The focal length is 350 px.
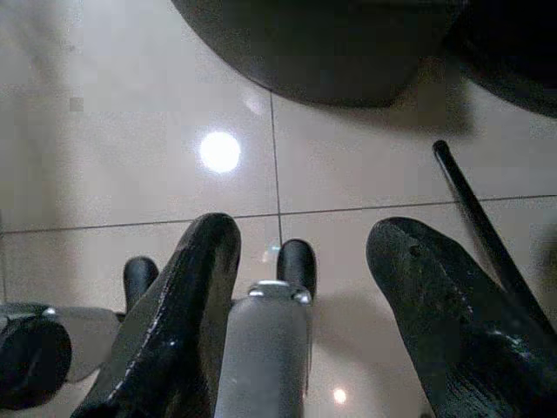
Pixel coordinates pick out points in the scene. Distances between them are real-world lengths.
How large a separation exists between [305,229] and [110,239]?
34.8cm

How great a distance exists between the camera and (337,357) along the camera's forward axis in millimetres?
581

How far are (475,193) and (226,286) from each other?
62.7 cm

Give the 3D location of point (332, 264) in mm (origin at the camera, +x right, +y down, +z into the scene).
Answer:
(91, 100, 607)

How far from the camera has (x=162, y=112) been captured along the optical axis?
0.649 metres

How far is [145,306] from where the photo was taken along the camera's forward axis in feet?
0.218

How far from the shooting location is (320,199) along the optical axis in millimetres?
618

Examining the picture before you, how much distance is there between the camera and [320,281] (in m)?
0.606

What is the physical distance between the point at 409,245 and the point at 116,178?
0.653 m

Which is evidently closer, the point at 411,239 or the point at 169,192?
the point at 411,239

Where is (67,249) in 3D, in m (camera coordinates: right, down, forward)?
(-0.381, 0.079, 0.634)

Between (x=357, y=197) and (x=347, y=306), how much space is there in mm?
185

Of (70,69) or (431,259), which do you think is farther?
(70,69)

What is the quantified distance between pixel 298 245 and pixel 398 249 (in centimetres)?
52.7

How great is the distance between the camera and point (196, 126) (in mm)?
643

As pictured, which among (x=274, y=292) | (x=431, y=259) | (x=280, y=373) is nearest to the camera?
(x=431, y=259)

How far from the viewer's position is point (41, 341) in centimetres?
33.3

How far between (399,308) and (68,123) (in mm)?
744

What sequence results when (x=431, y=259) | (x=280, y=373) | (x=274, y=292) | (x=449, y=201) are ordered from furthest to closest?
(x=449, y=201), (x=274, y=292), (x=280, y=373), (x=431, y=259)

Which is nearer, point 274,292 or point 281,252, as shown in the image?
point 274,292

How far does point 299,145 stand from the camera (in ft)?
2.057

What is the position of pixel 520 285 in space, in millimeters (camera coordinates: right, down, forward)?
(277, 91, 405)

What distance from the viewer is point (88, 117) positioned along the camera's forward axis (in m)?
0.664
